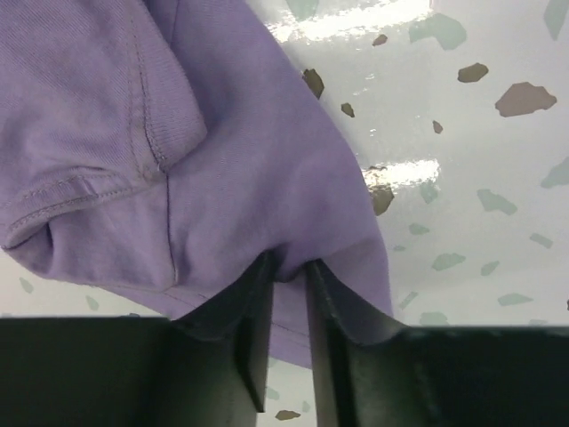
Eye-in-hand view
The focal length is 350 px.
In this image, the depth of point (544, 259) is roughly 5.9 inches.
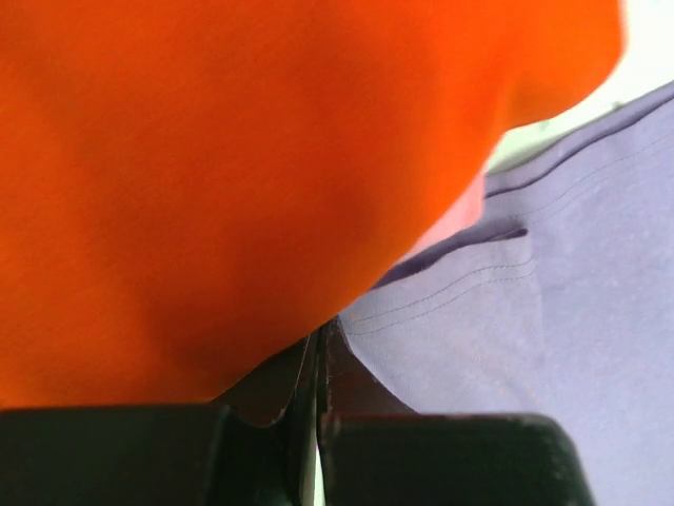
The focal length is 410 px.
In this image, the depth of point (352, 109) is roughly 4.4 inches.
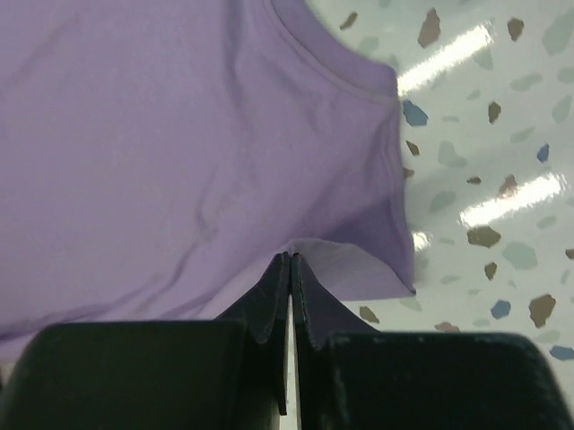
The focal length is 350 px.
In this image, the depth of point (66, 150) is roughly 14.1 inches.
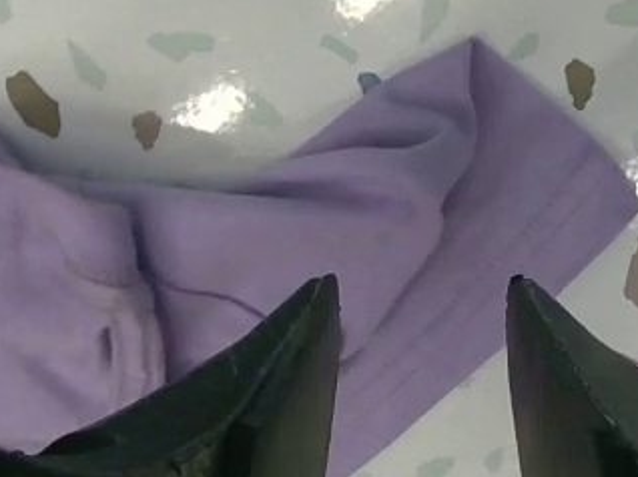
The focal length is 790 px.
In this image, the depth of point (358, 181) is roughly 8.0 inches.
